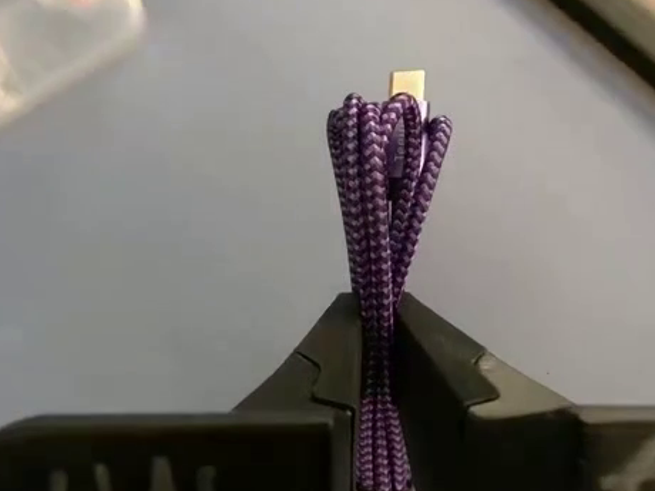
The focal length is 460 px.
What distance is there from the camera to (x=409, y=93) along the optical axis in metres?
0.106

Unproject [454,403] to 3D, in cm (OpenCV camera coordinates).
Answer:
(1.7, 2.1, 6.2)

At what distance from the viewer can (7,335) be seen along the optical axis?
18.5 centimetres

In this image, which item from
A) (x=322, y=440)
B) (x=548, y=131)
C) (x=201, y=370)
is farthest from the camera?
(x=548, y=131)

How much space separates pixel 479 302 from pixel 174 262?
128 mm

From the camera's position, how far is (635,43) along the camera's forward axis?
0.726ft

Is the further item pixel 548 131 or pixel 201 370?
pixel 548 131

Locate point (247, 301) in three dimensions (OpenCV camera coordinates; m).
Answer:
(-0.033, 0.023, 0.191)

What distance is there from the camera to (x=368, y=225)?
0.292ft

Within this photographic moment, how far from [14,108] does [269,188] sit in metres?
0.126

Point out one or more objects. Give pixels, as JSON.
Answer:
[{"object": "purple cable", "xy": [386, 201]}]

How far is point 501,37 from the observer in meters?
0.231

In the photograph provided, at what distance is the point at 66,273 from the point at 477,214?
176mm

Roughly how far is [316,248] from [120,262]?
0.082 metres

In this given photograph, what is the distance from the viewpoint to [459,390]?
0.063 m

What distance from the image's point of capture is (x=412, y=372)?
3.19 inches

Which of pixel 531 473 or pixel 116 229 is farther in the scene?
pixel 116 229

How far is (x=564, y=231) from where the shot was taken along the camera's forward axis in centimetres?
20.0
